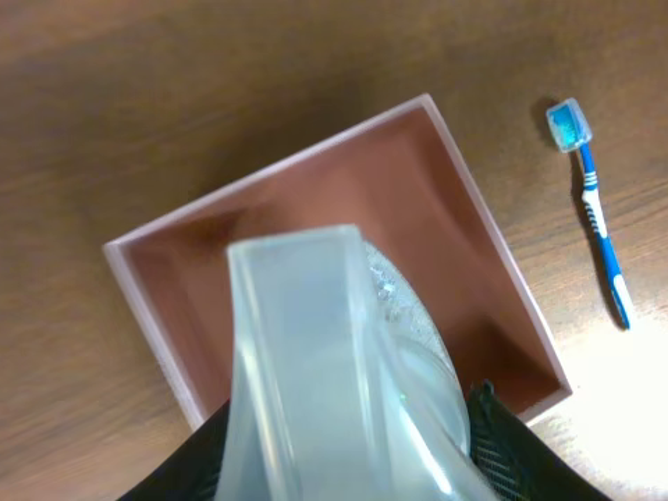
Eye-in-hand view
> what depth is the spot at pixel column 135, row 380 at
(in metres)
0.33 metres
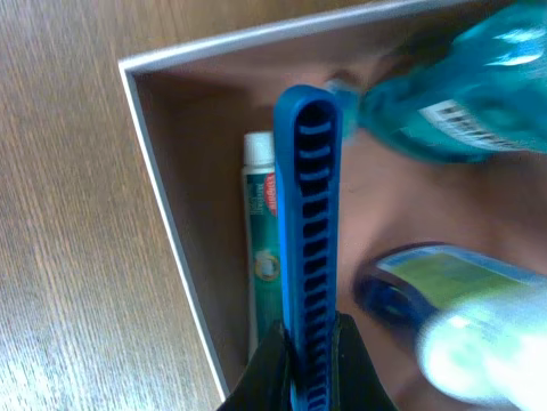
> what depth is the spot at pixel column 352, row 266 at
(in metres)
0.25 metres
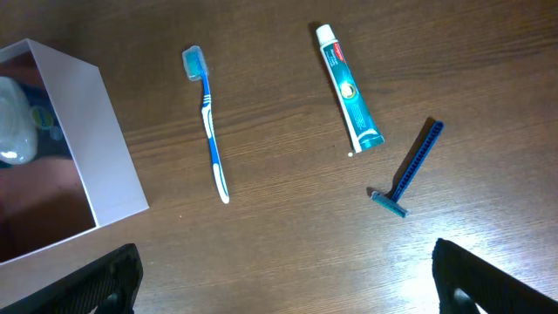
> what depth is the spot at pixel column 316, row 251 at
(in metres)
0.34 metres
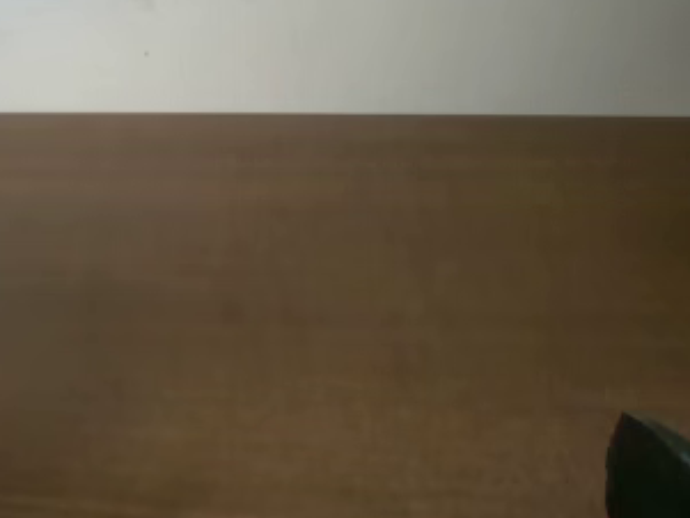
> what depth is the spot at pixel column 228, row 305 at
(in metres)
0.40 metres
